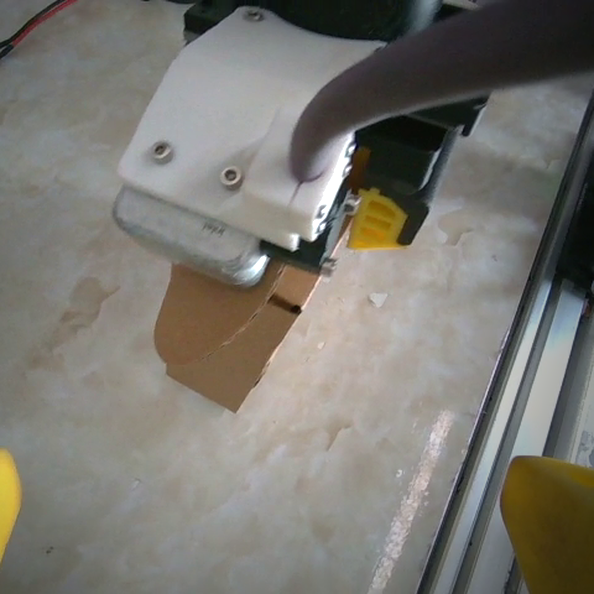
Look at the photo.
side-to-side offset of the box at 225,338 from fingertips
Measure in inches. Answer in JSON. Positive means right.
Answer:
{"right_in": -0.5}
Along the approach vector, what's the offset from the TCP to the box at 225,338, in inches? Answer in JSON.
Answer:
{"estimate_in": 3.6}
